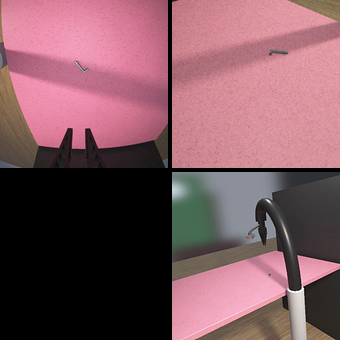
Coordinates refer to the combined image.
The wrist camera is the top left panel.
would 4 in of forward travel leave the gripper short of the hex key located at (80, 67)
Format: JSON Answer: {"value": true}
